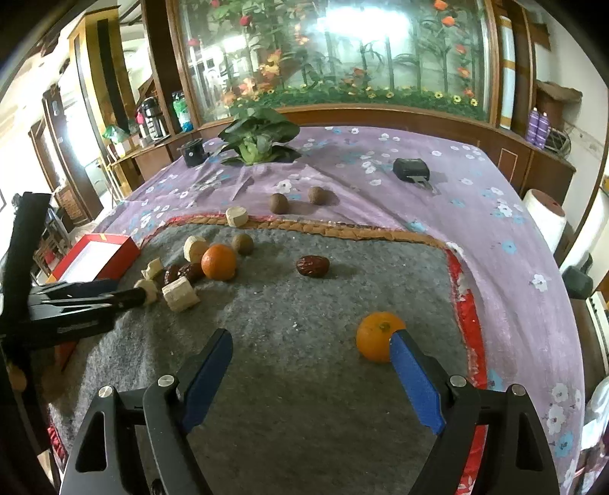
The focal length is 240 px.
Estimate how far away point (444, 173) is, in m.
0.33
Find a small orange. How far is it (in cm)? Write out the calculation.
Position in the image: (375, 330)
Edge pixels: (366, 358), (389, 312)
Apparent size = √((389 - 366)² + (358 - 312)²) = 51 px
Actual size ≈ 3.2 cm
Distance = focal length · actual size / apparent size = 240 · 3.2 / 51 = 15.1 cm
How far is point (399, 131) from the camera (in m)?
0.49
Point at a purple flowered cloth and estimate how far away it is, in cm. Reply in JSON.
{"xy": [472, 210], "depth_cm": 25.4}
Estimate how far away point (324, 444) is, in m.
0.11
